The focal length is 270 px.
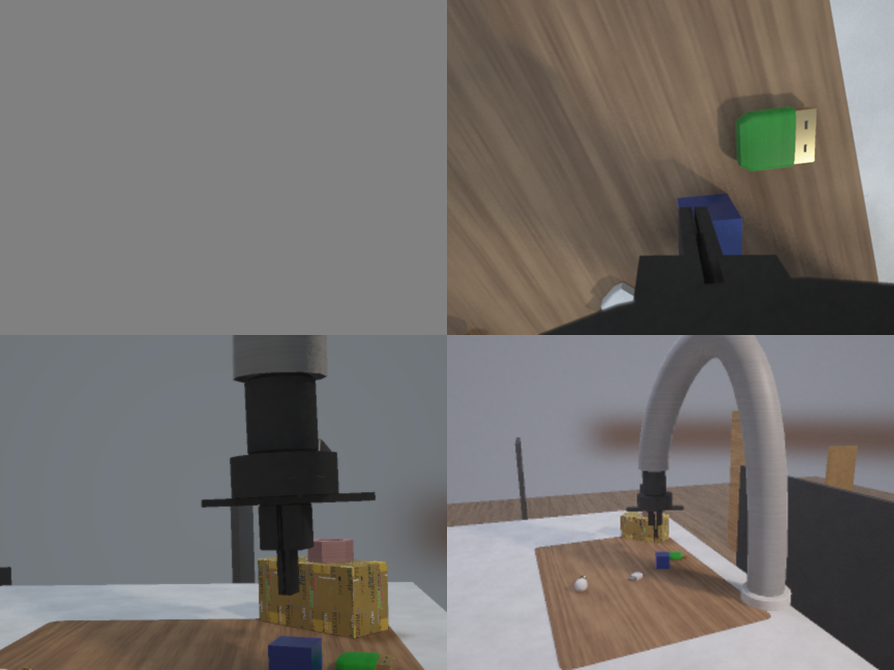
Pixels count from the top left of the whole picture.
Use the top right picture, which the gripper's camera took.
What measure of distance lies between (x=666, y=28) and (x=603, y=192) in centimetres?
9.4

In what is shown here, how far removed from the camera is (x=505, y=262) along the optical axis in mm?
169

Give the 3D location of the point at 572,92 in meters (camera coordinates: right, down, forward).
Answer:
(-0.051, -0.039, 0.138)

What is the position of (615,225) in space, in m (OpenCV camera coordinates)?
(-0.034, 0.035, 0.164)

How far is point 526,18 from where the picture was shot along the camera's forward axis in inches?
4.96

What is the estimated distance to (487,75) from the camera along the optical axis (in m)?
0.13

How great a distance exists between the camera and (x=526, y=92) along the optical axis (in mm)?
137

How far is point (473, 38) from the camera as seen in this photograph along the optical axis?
0.13 meters

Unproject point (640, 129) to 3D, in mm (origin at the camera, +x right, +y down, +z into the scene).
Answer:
(-17, -21, 146)

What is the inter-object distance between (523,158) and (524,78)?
4.4cm

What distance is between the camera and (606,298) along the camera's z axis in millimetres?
175

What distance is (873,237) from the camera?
0.576ft

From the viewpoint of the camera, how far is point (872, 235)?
17.5 cm

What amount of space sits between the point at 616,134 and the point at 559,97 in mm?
35

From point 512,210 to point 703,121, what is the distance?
12.4cm

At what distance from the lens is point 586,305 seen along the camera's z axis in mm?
183
